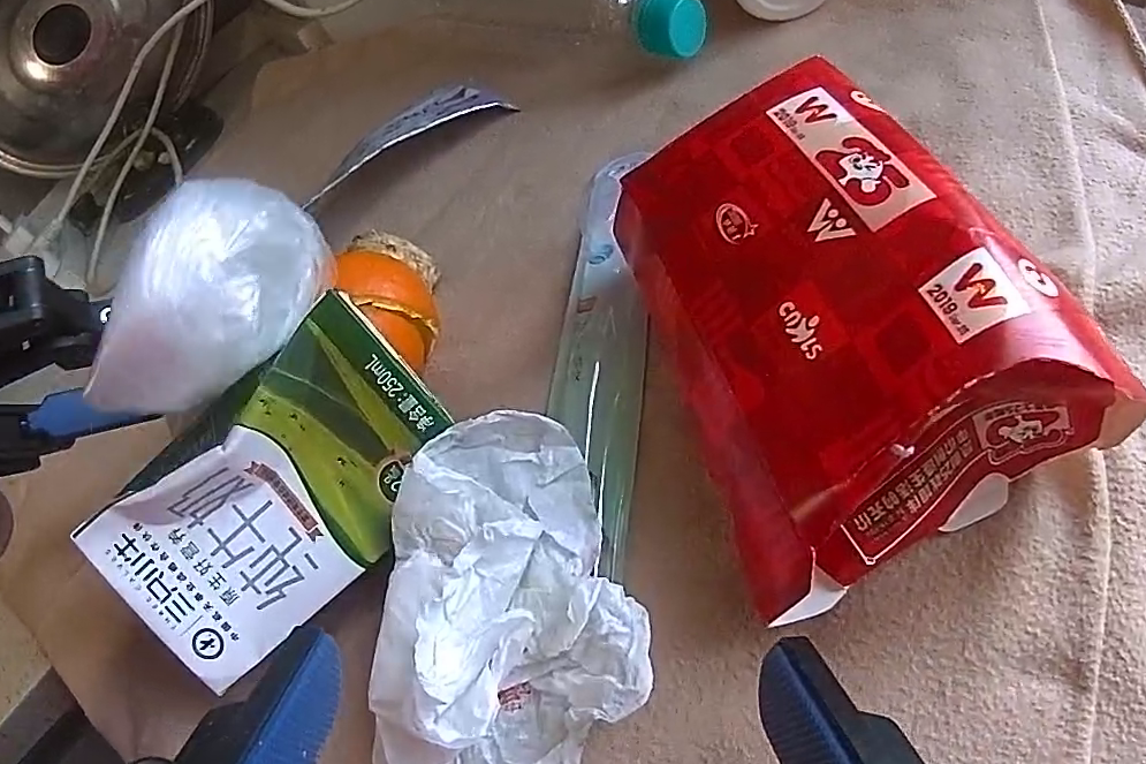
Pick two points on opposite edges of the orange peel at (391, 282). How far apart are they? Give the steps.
Real span: about 4.6 cm
Opposite edges: (351, 240), (440, 333)
Span in pixels = sqrt((440 - 351)^2 + (333 - 240)^2) = 129 px
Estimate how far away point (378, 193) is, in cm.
34.0
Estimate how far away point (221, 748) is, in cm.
8.1
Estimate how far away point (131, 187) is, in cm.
53.3
